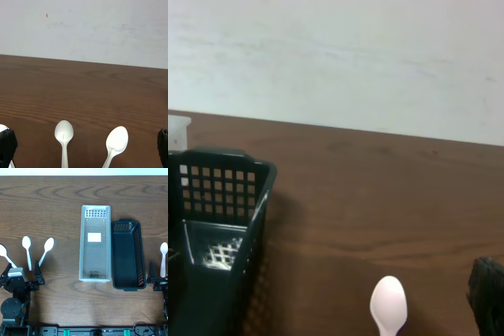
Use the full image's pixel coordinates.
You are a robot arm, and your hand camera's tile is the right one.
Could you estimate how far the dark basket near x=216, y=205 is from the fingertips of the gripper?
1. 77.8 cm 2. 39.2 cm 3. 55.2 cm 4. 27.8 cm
4.
